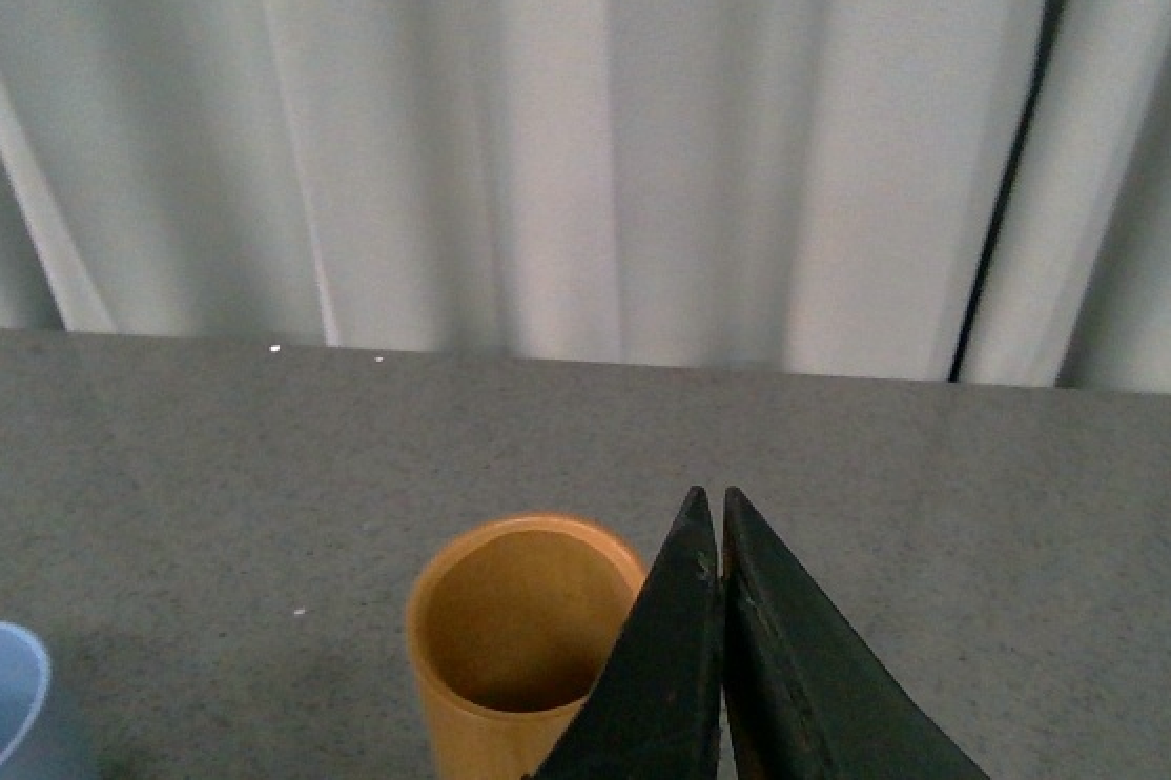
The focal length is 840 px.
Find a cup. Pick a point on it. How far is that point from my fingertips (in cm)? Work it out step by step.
Where the fingertips would meet: pixel (689, 509), depth ≈ 10.0 cm
Cup: pixel (518, 610), depth ≈ 31.3 cm
Forward = object depth - fingertip depth = 31.3 - 10.0 = 21.3 cm
Right of the fingertips ≈ -4.8 cm
Down from the fingertips ≈ 8.6 cm
Straight-line distance = √(forward² + right² + down²) = √(21.3² + (-4.8)² + 8.6²) = 23.5 cm
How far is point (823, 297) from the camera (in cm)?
56.1
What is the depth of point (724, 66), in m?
0.491
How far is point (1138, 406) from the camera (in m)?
0.567
